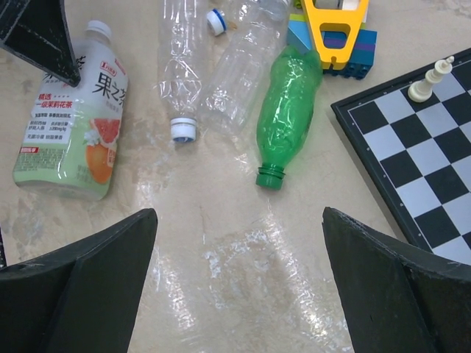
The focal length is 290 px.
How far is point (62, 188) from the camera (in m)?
0.30
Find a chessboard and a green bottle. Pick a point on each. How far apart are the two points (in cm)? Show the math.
Chessboard: at (413, 146), depth ≈ 32.9 cm
Green bottle: at (287, 112), depth ≈ 31.1 cm
Difference in the image plane ≈ 15.2 cm
Depth difference = 32.9 - 31.1 = 1.8 cm
Straight-line distance = √(difference in the image plane² + depth difference²) = √(15.2² + 1.8²) = 15.3 cm
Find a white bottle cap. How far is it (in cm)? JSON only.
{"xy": [216, 22], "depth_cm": 39.3}
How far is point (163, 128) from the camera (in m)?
0.38
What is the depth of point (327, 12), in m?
0.35
